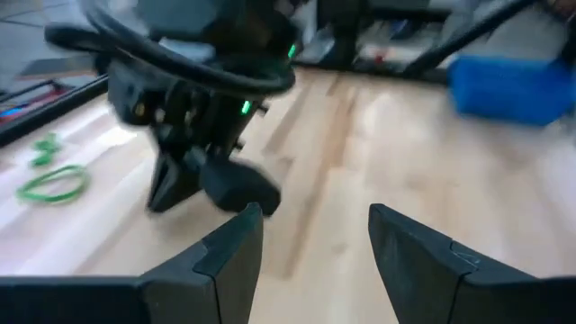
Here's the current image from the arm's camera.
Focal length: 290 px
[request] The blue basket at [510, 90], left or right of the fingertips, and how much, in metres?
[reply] 0.293 m right
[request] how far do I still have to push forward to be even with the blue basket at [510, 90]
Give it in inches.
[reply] 12.4 in
